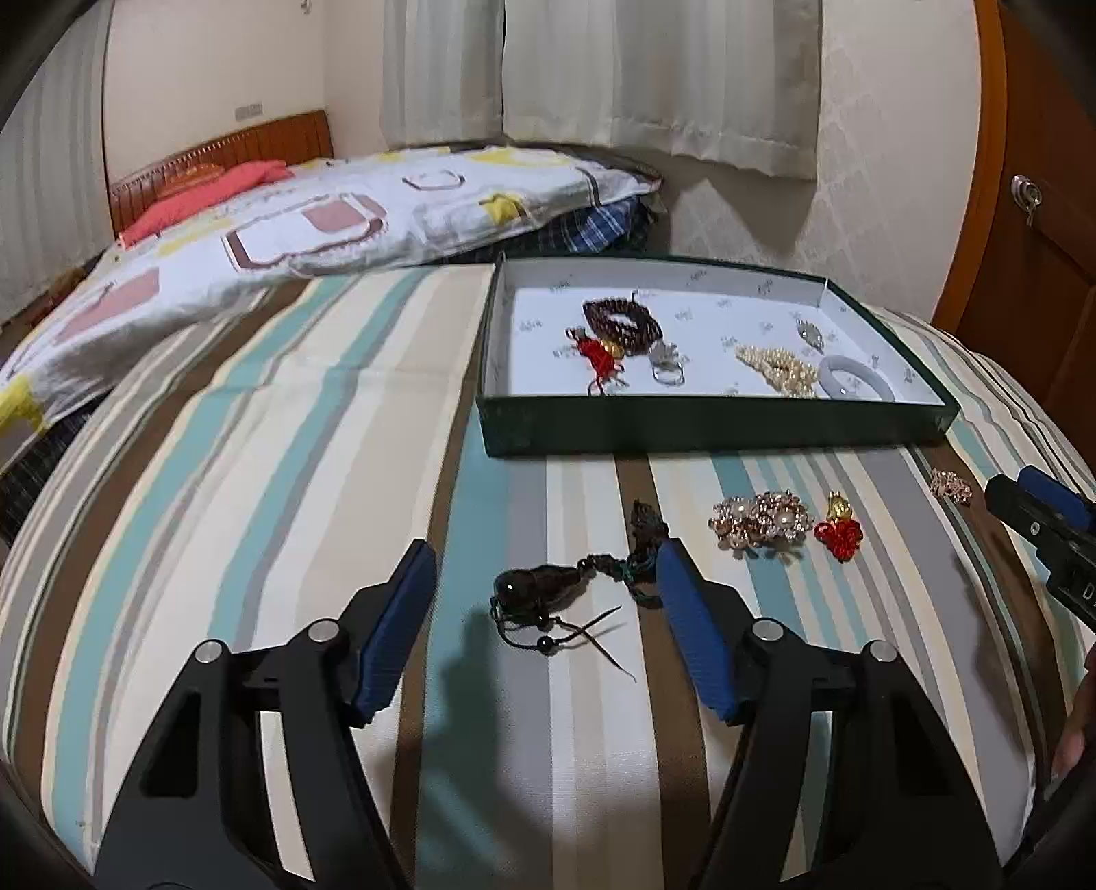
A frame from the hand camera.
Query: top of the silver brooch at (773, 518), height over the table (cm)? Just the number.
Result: 1.8
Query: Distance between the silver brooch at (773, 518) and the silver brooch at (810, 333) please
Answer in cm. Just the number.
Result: 22.9
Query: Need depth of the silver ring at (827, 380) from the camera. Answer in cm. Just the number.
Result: 24.6
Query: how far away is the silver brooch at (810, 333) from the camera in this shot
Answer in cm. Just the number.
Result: 29.9
